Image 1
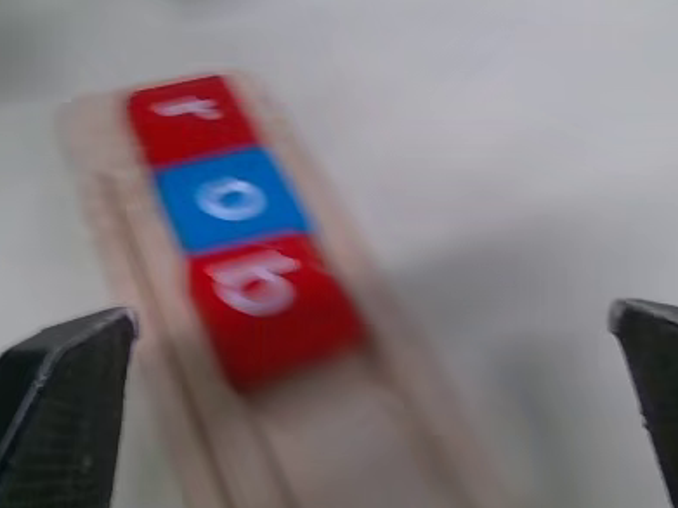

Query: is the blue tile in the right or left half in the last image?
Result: left
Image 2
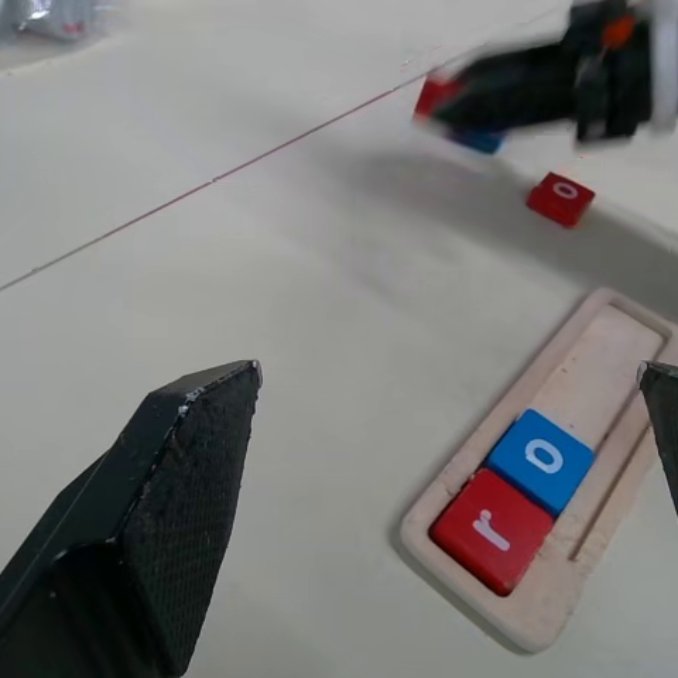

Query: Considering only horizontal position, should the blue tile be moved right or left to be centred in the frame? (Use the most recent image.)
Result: left
